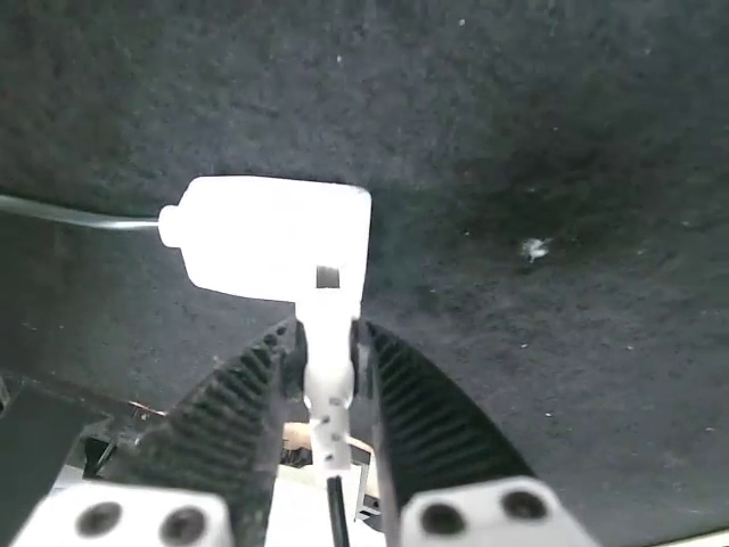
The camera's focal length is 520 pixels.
distance from camera to the rounded socket block @ (268,244)?

0.134 m

Using depth, how far is the rounded socket block @ (268,244) from the narrow white plug @ (327,393)?

0.041 m

Which is the closer of the two, the point at (214,484) or the point at (214,39)?

the point at (214,484)

Measure the straight-line distance from the point at (616,523) to the point at (214,39).

0.296 m

What's the distance from my viewpoint to the narrow white plug @ (327,393)?

0.126 m

Estimate the distance from the camera to the point at (433,467).

0.086 m

How much distance separates the camera from the point at (136,513)?

0.074 m

which one closer to camera, the point at (721,339) or the point at (497,497)?

the point at (497,497)

